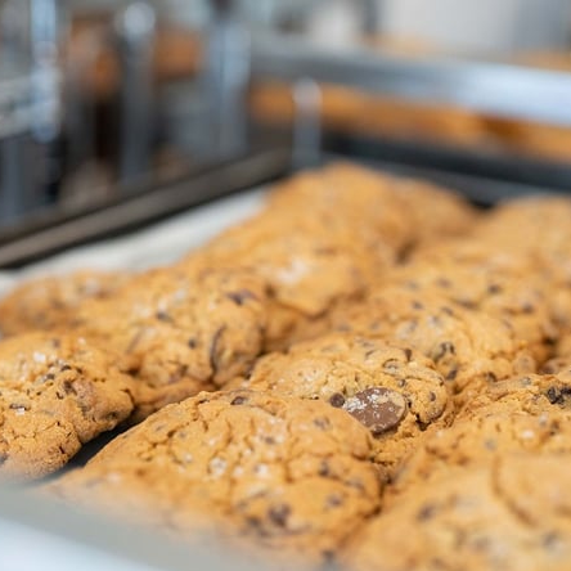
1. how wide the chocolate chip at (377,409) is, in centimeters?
1.9 cm.
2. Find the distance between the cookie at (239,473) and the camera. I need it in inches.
16.5 in.
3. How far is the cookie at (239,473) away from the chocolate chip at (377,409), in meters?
0.072 m.
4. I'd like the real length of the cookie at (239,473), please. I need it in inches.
3.5 in.
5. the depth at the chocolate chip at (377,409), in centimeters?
47.7 cm.
